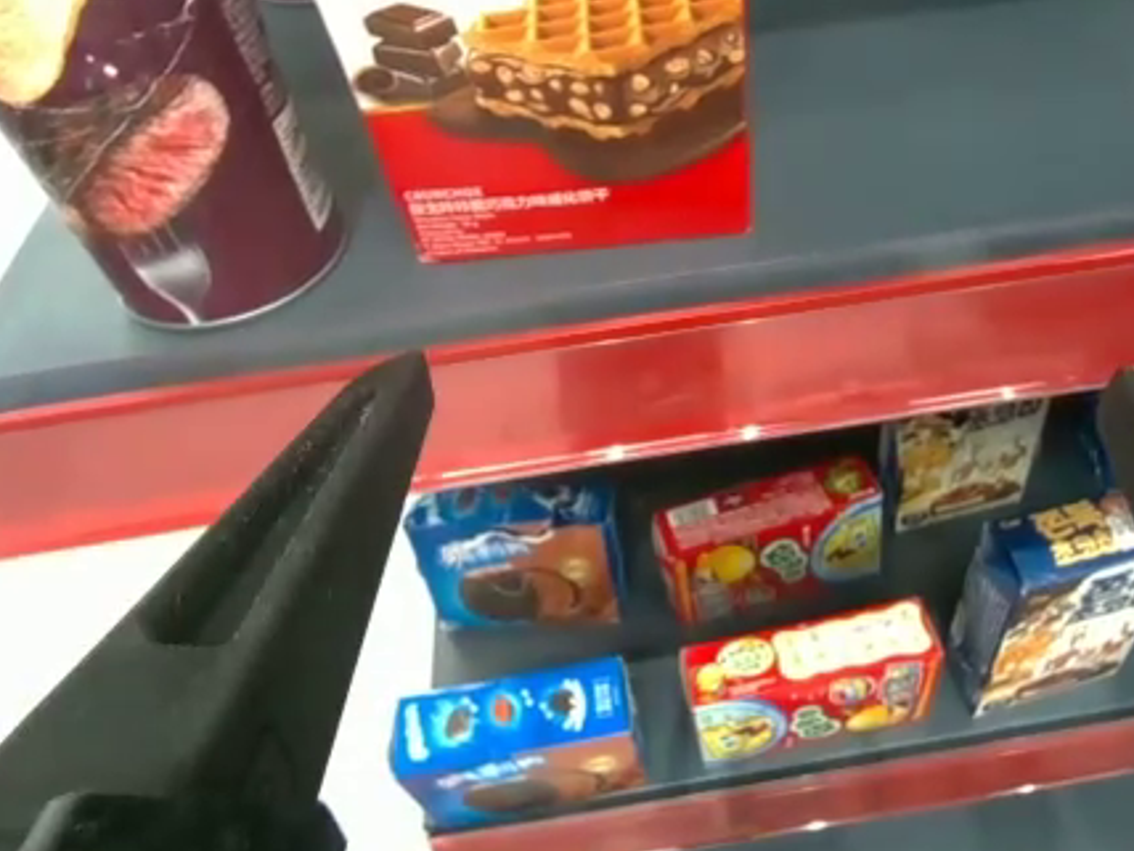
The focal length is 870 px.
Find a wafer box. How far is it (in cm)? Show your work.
Pixel: (555, 86)
Endpoints: (363, 107), (745, 101)
Size in the image = sqrt((745 - 363)**2 + (107 - 101)**2) = 382 px
Physical size ~ 9.2 cm
Distance from the camera = focal length * physical size / size in the image = 870 * 9.2 / 382 = 21.0 cm
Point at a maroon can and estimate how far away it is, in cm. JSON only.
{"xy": [152, 112], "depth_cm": 19.5}
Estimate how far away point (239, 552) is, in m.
0.09
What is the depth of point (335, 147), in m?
0.27
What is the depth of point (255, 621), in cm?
8.0
